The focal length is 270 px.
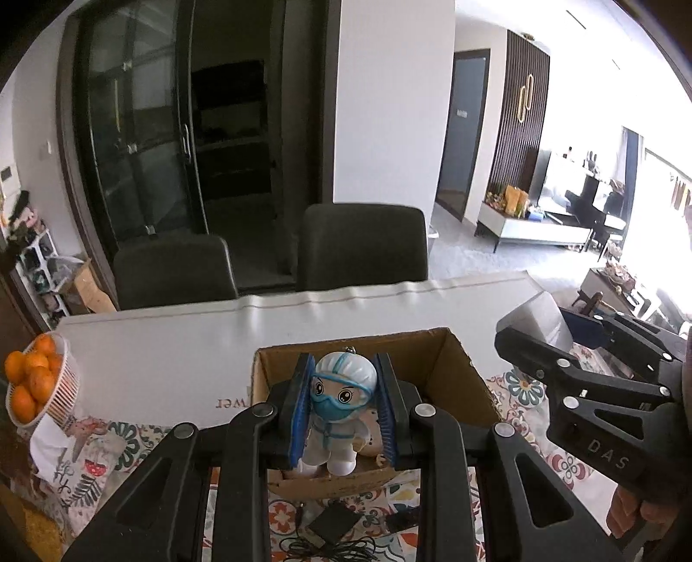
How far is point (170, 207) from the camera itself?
1240 millimetres

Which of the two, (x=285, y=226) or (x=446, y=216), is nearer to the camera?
(x=285, y=226)

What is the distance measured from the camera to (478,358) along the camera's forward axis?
0.462 metres

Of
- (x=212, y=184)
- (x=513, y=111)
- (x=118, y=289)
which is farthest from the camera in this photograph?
(x=212, y=184)

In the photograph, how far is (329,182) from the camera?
4.132 ft

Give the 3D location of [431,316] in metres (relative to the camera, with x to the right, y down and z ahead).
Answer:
(0.191, 0.048, 0.552)

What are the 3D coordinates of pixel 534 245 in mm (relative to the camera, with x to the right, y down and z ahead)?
(2320, -587, 2585)

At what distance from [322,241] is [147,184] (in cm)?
121.0

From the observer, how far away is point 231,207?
282.4 centimetres

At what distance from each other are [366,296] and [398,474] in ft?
1.352

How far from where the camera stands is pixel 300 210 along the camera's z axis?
1.545m

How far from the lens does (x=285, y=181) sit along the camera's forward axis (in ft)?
4.637

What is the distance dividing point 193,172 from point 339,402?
146.2 centimetres

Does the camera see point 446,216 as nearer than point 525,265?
No

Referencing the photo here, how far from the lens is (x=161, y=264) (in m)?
0.543

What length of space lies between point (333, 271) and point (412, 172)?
2.989 feet

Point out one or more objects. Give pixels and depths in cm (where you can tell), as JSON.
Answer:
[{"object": "open brown cardboard box", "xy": [450, 368], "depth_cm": 31.2}, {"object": "table", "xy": [172, 346], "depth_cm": 45.0}, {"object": "printed cloth bag", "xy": [73, 466]}, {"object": "tangled black cable", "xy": [337, 549]}]

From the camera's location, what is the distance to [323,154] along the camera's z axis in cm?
116.4
